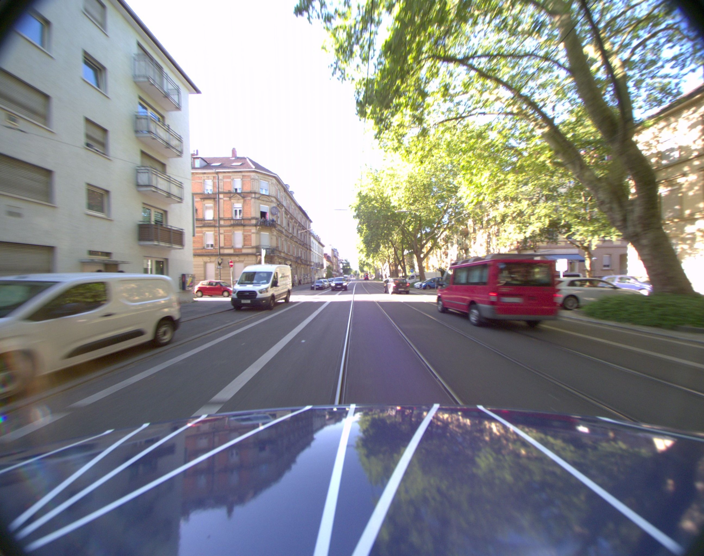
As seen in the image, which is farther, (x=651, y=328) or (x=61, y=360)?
(x=651, y=328)

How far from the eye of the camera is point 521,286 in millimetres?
5957

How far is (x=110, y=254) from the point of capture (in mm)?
10945

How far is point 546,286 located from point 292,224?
4075 cm

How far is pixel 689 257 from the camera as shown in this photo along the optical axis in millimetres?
15707

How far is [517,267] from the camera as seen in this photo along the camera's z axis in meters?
5.96

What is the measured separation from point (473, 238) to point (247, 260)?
124 ft

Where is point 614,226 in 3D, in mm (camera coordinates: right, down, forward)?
(9359, -1952, 8871)

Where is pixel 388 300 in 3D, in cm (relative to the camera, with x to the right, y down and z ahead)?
(244, 136, 1702)

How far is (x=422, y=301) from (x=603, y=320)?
28.6 feet

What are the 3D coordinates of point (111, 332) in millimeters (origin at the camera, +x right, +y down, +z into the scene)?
(-4653, 997, 4750)

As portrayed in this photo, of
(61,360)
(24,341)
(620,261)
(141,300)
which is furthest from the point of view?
(620,261)

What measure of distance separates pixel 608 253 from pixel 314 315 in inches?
1535

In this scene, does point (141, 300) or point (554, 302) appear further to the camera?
point (554, 302)

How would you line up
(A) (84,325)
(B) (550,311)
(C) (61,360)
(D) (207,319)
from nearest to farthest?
(C) (61,360), (A) (84,325), (B) (550,311), (D) (207,319)

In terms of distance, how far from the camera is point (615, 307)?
28.1 ft

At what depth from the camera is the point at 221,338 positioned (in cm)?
740

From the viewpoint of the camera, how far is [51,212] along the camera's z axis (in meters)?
8.88

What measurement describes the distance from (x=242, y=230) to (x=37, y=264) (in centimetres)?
2342

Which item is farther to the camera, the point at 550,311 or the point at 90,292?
the point at 550,311

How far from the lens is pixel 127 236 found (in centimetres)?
1185

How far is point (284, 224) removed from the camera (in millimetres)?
37186

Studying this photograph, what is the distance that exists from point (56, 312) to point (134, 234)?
1053 centimetres
